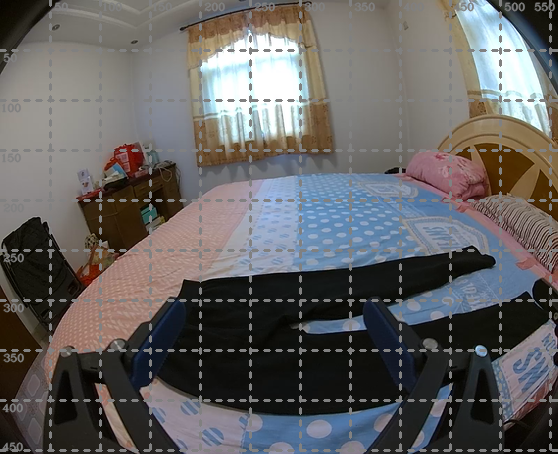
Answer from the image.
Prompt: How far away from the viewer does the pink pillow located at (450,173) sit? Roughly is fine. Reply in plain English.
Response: The camera sees the pink pillow located at (450,173) at a depth of 83 cm.

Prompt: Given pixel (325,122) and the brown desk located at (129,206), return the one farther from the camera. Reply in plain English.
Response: In terms of distance to the camera, between pixel (325,122) and the brown desk located at (129,206) the larger belongs to pixel (325,122).

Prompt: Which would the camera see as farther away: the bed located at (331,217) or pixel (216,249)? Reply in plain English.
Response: Of the two, the bed located at (331,217) and pixel (216,249), the farther is the bed located at (331,217).

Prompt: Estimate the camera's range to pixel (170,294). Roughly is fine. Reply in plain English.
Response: From the viewpoint of this photo, pixel (170,294) is 45 cm away.

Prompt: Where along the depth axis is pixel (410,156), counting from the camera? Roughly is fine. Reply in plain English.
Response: Pixel (410,156) has a depth from the camera of 189 cm.

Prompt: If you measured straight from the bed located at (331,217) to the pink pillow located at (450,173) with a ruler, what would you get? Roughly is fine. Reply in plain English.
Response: Straight-line distance, the bed located at (331,217) to the pink pillow located at (450,173): 82 cm.

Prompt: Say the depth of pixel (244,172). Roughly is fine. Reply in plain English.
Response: Measured from the camera, pixel (244,172) is 231 cm away.

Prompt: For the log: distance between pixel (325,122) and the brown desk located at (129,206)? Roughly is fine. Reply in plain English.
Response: The distance of pixel (325,122) from the brown desk located at (129,206) is about 206 cm.

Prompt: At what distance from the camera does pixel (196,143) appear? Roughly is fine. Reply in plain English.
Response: In this image, the depth of pixel (196,143) is roughly 214 cm.

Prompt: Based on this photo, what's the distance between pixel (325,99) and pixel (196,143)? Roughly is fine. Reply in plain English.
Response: Measured point to point, pixel (325,99) and pixel (196,143) are 149 cm apart.

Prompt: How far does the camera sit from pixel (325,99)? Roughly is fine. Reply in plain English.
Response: Pixel (325,99) sits 178 cm from the camera.

